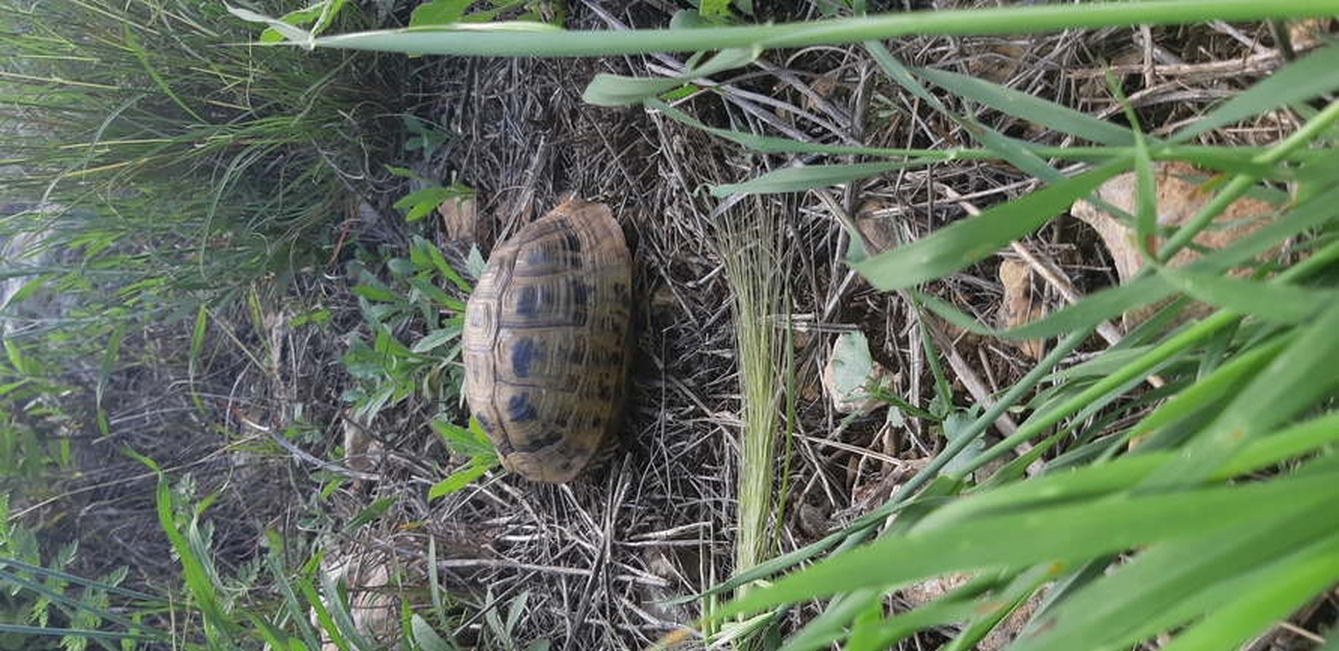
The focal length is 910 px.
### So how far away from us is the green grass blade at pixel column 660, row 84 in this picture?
508 mm

